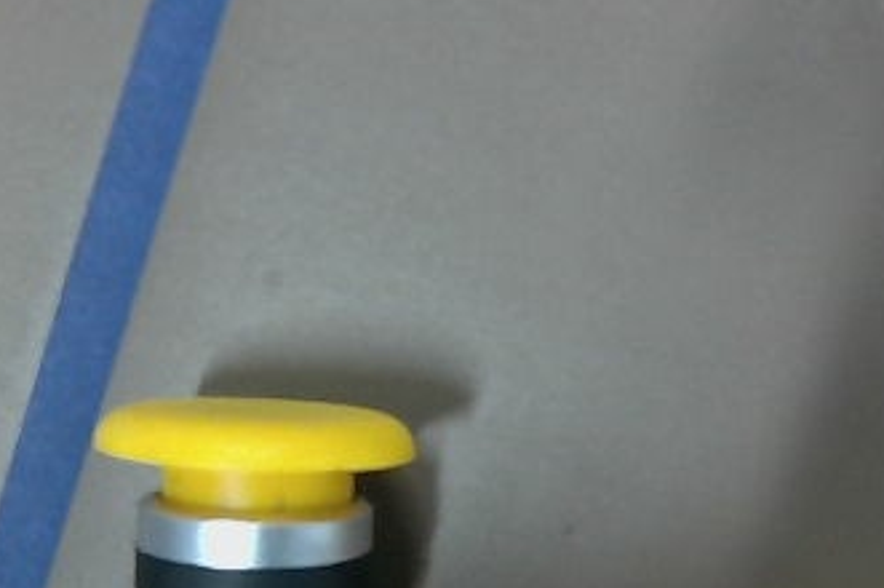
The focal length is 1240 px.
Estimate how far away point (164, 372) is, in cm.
18.0
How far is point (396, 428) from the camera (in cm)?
15.8
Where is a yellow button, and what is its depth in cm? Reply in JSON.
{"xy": [236, 455], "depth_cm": 14.3}
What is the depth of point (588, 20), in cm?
17.4
